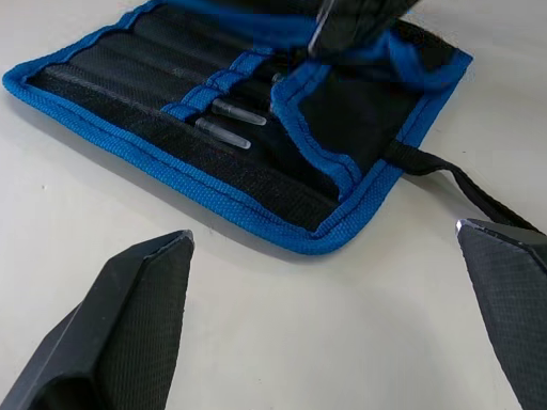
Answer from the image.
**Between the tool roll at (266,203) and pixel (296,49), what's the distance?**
9.3 centimeters

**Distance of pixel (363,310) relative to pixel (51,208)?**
11.5 centimeters

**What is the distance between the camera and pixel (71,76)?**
19.0 centimeters

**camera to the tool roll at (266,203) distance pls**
14.9 centimeters

